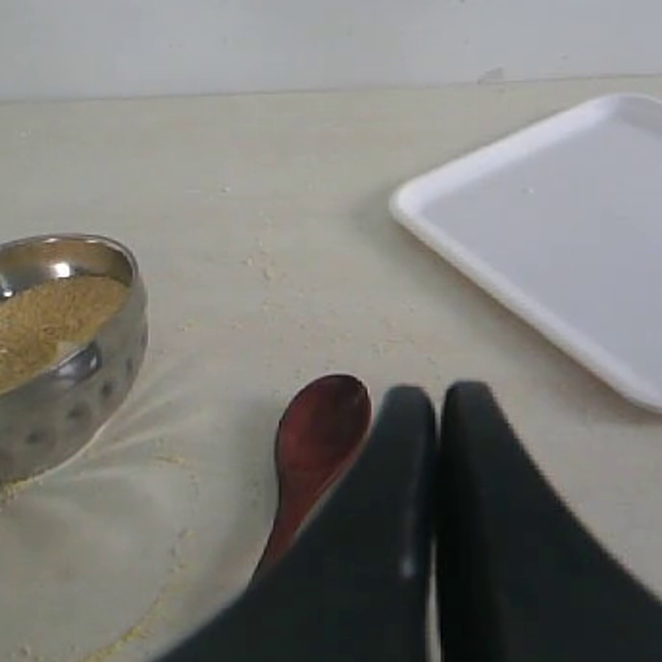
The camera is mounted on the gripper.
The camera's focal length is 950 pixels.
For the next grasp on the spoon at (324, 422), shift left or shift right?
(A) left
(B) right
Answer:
(A)
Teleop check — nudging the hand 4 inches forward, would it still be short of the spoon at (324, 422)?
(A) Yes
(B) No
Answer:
(A)
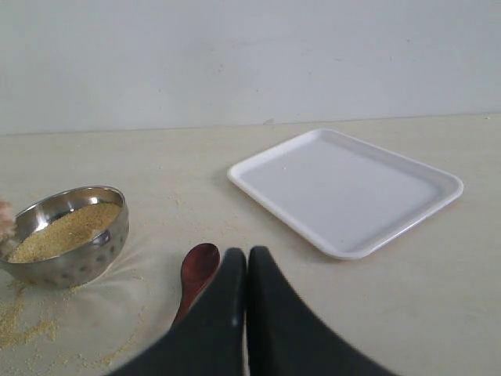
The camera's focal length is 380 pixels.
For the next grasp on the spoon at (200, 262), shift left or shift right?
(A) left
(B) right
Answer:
(A)
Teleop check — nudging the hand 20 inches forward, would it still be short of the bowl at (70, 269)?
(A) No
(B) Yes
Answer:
(A)
